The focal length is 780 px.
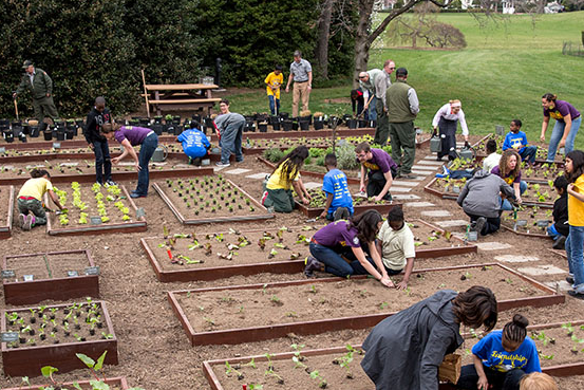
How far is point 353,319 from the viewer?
24.4 feet

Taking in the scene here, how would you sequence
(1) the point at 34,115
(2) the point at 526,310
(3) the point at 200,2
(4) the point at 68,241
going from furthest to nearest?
(3) the point at 200,2, (1) the point at 34,115, (4) the point at 68,241, (2) the point at 526,310

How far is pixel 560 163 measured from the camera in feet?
47.4

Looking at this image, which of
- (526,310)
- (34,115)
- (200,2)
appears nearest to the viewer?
(526,310)

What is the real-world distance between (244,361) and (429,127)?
14892 millimetres

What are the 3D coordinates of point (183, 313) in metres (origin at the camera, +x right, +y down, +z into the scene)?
(-1.06, 1.15, 7.52)

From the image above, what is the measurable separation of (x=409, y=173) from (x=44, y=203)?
6322 mm

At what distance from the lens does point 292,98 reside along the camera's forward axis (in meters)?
24.8

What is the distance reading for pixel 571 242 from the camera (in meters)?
8.31

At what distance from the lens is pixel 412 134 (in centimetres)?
1353

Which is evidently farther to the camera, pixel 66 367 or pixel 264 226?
pixel 264 226

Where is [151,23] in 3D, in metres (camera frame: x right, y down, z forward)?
(-4.09, -4.94, 23.07)

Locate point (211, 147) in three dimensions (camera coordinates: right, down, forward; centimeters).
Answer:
(-154, -90, 1509)

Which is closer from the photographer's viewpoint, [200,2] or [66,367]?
[66,367]

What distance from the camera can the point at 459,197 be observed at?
425 inches

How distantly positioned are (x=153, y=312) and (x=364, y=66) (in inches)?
651

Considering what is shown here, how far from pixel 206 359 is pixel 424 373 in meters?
2.36

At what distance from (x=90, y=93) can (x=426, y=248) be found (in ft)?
45.0

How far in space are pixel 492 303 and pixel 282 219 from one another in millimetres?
6183

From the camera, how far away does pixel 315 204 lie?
11.4 m

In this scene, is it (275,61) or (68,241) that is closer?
(68,241)

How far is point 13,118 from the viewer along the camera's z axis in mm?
20342

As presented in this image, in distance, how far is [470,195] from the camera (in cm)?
1070
